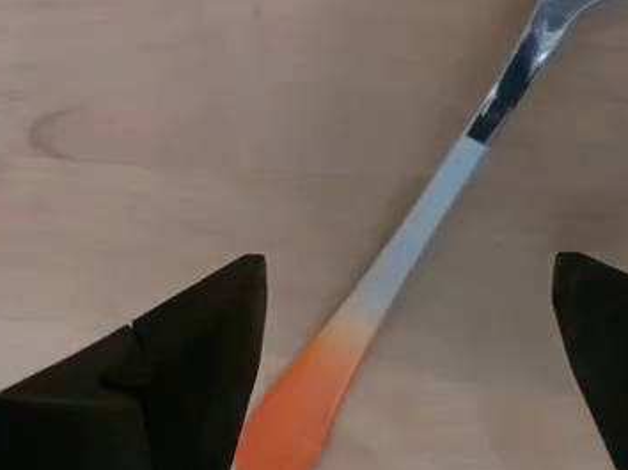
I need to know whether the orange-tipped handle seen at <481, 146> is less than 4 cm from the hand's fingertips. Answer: Yep.
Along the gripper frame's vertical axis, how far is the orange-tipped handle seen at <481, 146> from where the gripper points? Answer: 2.3 cm up.
